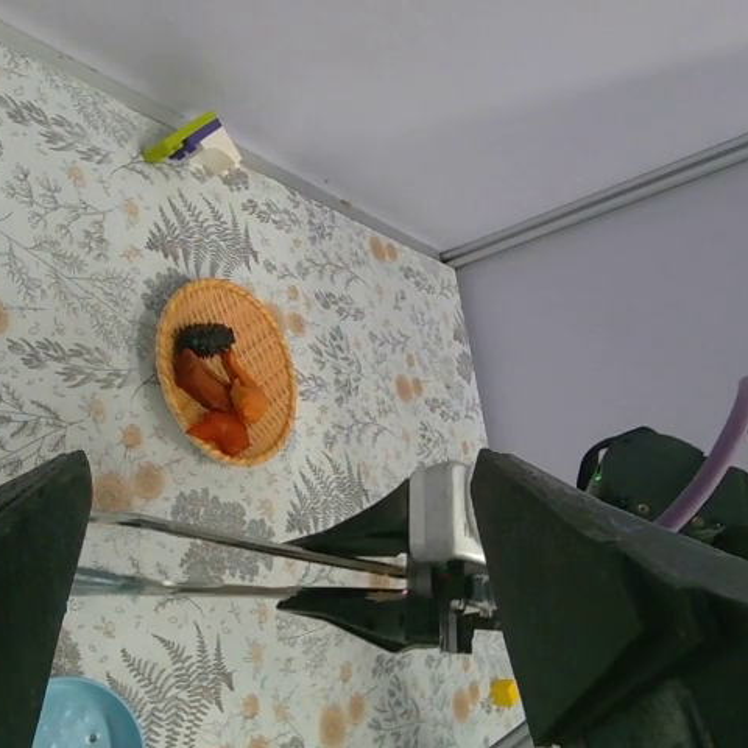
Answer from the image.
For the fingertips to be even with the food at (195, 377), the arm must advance 0.289 meters.
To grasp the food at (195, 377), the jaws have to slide left.
